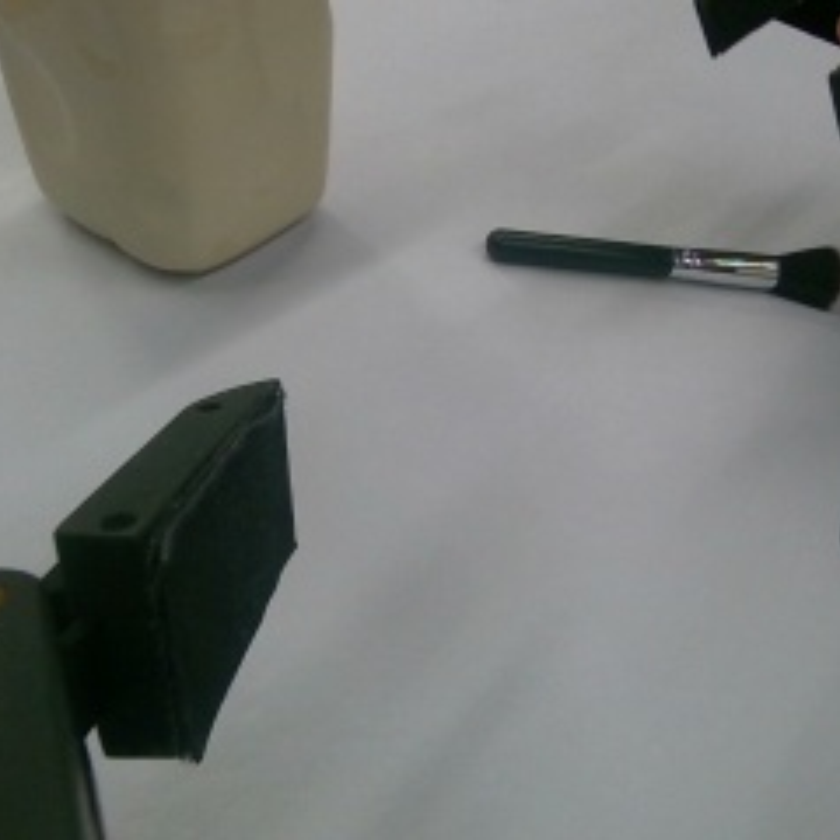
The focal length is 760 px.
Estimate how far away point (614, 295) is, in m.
0.294
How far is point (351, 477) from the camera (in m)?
0.216
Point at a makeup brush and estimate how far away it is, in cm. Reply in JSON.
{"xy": [663, 264], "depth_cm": 29.9}
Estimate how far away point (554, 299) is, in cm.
28.6
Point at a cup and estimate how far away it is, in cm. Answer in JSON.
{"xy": [173, 120], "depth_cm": 20.9}
